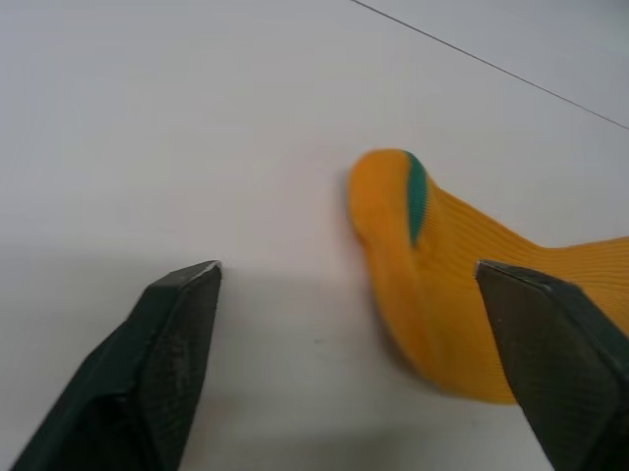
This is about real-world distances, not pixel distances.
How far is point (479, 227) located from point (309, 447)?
0.099 meters

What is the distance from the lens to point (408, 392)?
0.352ft

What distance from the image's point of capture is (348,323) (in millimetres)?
117

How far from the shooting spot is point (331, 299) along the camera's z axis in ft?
0.390

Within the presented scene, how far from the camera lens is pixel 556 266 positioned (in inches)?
6.41

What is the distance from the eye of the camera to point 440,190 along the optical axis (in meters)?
0.144

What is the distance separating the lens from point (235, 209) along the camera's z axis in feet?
0.405

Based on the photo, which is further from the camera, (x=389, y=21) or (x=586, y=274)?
(x=389, y=21)

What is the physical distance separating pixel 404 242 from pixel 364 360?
3.6cm

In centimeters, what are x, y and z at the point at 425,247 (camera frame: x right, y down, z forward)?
(3.6, 0.4, 12.4)

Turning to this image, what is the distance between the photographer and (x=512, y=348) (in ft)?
0.271

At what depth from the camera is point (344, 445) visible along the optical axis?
0.322 ft

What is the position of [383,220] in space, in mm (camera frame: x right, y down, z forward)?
(21, -4, 115)

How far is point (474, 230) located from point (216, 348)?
0.101m

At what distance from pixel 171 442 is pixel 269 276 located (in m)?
0.056

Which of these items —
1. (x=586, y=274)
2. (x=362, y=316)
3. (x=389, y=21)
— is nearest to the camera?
(x=362, y=316)

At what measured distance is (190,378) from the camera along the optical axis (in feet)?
0.243

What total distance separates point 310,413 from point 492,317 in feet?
0.169

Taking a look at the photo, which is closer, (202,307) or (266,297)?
(202,307)

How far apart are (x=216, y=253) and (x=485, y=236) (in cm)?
9.8

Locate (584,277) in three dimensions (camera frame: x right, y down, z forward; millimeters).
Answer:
(116, 18, 163)

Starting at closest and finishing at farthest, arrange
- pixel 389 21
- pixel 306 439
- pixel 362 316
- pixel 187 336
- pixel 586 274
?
pixel 187 336
pixel 306 439
pixel 362 316
pixel 586 274
pixel 389 21

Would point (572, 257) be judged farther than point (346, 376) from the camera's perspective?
Yes
